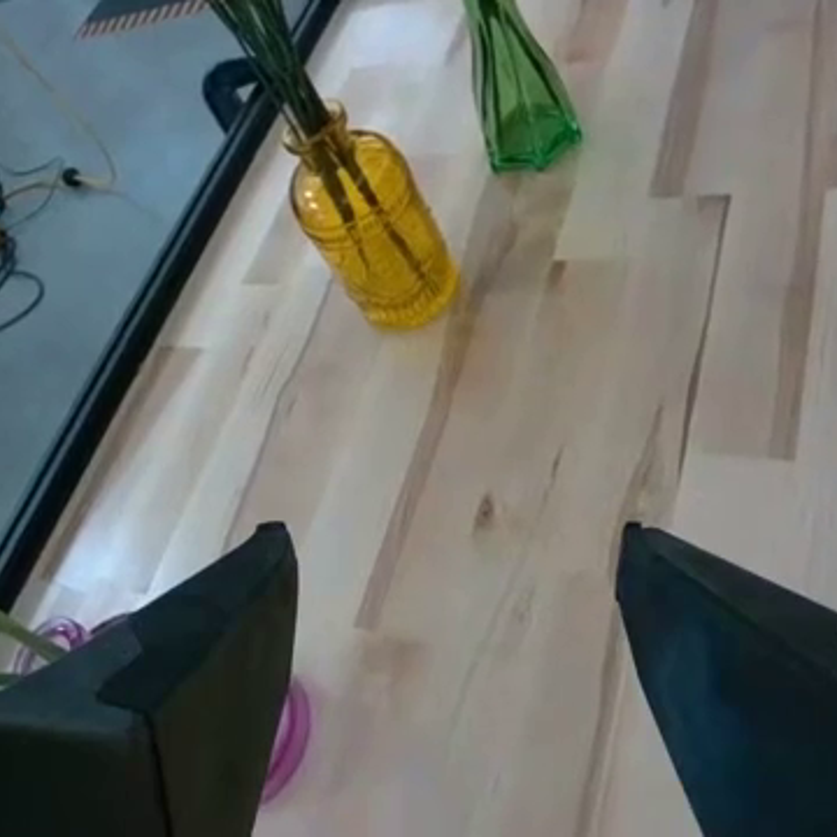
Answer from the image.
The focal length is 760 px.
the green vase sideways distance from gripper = right 0.069 meters
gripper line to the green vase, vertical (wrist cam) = up 0.075 meters
